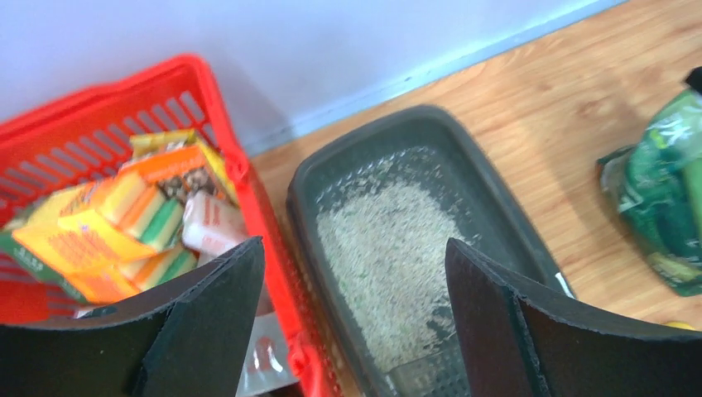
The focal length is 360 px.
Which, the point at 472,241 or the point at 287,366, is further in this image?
the point at 472,241

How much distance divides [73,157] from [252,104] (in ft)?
0.759

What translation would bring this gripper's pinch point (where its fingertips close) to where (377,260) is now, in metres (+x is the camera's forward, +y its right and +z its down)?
(0.343, 0.028, 0.062)

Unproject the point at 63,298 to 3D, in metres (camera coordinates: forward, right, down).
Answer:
(0.422, -0.351, 0.115)

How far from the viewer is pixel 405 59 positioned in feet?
1.871

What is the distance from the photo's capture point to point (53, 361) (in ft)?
0.159

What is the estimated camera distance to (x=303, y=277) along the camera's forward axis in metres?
0.452

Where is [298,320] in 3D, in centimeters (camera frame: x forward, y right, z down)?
(25.1, -4.1, 8.3)

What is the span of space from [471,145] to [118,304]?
0.433 meters

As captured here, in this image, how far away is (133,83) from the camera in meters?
0.339

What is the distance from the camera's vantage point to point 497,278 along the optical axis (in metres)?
0.099

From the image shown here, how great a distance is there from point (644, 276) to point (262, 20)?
57.0 cm

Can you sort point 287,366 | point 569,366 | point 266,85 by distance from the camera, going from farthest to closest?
point 266,85 > point 287,366 > point 569,366

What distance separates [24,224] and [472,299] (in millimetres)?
439

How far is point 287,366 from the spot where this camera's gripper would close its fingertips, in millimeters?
255

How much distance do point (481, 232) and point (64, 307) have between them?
52.7 centimetres

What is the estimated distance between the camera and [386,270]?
487mm

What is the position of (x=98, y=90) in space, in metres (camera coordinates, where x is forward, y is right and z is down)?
(0.340, -0.249, -0.107)

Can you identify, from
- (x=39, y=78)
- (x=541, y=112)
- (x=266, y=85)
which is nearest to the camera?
(x=39, y=78)

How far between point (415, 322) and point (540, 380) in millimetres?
408

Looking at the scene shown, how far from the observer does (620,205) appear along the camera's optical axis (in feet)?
1.389

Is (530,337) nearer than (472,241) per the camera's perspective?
Yes

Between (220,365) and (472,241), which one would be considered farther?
(472,241)

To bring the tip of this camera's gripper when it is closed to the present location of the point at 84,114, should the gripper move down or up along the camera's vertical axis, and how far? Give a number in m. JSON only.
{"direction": "up", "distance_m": 0.102}

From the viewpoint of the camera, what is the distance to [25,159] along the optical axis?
1.166 ft

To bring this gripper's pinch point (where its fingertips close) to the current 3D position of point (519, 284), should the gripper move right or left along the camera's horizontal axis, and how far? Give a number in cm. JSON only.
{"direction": "right", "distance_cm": 4.5}

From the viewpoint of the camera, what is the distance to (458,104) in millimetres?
569
